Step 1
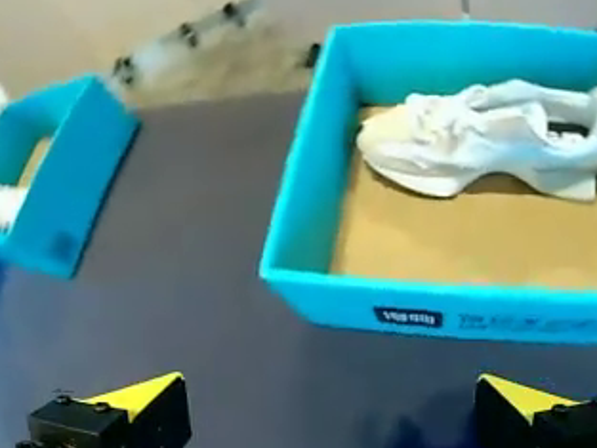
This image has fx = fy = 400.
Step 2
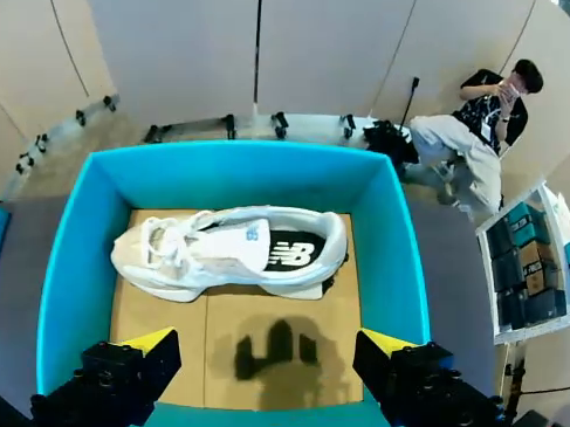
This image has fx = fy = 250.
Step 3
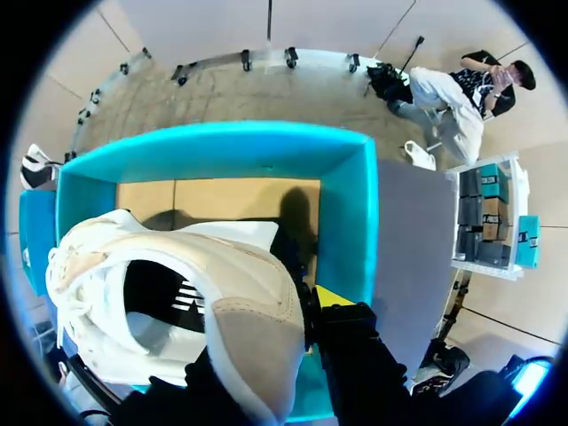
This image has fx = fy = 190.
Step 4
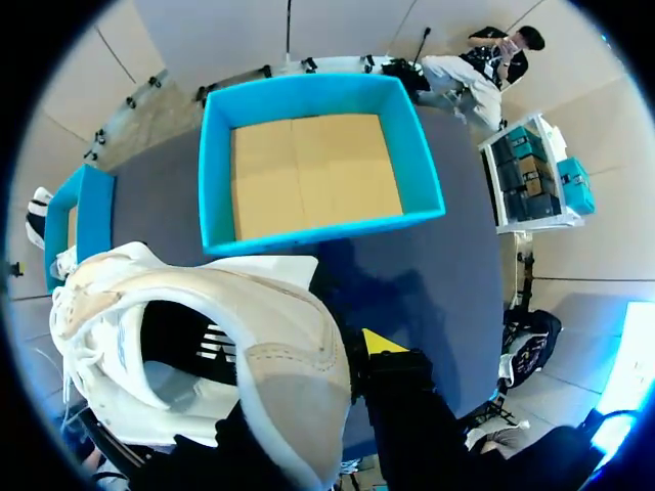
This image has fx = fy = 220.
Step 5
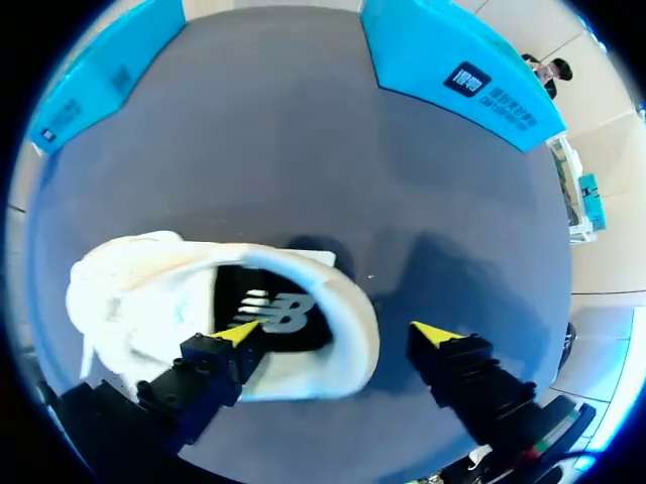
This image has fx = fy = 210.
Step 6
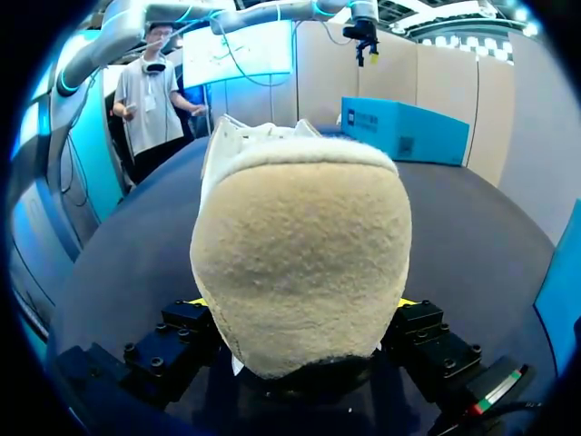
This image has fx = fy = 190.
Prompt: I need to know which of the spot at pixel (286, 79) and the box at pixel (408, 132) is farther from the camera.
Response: The spot at pixel (286, 79)

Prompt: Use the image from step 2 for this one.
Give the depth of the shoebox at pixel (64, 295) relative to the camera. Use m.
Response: About 0.172 m

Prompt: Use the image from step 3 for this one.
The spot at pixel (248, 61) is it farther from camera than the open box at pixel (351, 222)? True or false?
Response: True

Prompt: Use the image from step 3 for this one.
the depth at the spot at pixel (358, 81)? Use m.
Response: About 1.104 m

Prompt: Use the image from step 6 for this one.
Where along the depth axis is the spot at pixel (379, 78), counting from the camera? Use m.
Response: About 1.557 m

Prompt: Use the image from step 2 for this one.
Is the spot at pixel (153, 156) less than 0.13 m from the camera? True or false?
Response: False

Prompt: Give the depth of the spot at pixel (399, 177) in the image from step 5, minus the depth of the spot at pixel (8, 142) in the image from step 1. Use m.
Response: -0.524 m

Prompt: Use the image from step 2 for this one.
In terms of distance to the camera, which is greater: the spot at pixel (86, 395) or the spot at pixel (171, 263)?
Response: The spot at pixel (171, 263)

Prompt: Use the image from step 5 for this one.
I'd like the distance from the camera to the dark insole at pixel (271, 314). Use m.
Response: About 0.138 m

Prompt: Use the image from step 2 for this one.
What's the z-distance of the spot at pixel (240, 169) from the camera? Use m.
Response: About 0.289 m

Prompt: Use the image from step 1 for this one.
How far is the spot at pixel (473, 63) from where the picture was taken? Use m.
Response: About 0.406 m

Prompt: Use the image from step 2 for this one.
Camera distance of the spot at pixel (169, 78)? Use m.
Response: About 1.122 m

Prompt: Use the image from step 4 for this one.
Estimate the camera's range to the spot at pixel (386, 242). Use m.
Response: About 0.447 m

